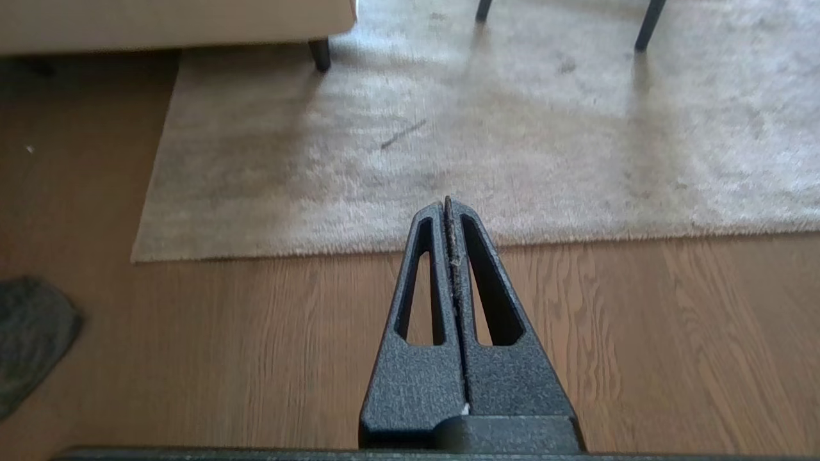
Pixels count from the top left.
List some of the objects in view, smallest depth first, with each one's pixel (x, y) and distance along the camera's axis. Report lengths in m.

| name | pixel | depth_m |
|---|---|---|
| beige rug | [543, 118] | 0.866 |
| dark-legged chair | [319, 50] | 0.893 |

